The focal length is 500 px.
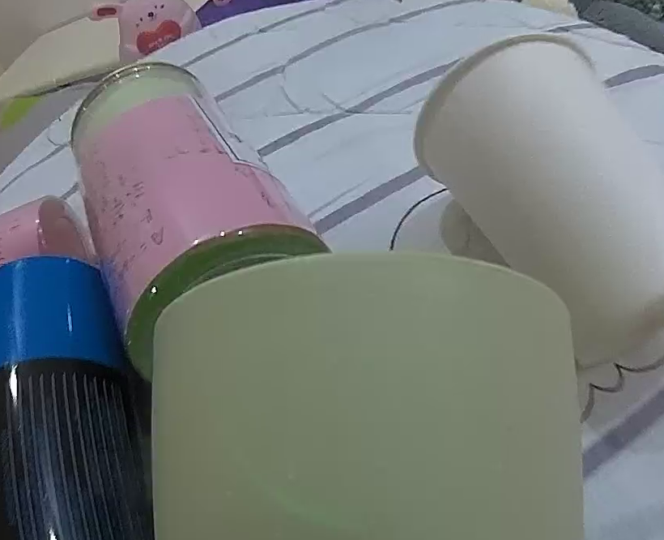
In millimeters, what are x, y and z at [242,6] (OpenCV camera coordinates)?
(-139, -414, 688)

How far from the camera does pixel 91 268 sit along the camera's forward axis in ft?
0.514

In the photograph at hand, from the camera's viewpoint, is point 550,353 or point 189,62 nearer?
point 550,353

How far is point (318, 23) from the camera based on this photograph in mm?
301

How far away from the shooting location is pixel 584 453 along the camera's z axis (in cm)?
12.4

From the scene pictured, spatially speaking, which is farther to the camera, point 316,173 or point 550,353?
point 316,173

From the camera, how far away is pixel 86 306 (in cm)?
14.4

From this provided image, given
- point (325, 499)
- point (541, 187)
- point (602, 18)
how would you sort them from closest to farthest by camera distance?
point (325, 499)
point (541, 187)
point (602, 18)

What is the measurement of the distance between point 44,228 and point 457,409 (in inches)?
6.57

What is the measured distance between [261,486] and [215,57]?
0.993ft

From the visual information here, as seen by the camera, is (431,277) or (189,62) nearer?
(431,277)

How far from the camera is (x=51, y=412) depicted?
0.115m

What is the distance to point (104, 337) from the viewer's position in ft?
0.466

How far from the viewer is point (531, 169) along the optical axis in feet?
0.412

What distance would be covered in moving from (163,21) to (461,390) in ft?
2.074

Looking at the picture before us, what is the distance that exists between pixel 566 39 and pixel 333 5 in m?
0.220

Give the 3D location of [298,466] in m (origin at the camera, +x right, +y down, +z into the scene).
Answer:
(-0.005, 0.025, 0.061)

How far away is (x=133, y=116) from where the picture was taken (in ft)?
0.546

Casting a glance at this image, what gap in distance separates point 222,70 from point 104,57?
36.10 inches

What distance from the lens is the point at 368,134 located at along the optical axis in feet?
0.730

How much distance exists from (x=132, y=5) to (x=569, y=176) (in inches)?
23.95

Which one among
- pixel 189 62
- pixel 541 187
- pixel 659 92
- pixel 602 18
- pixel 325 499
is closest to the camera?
pixel 325 499

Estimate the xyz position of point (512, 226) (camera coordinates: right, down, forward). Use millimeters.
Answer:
(50, -14, 135)
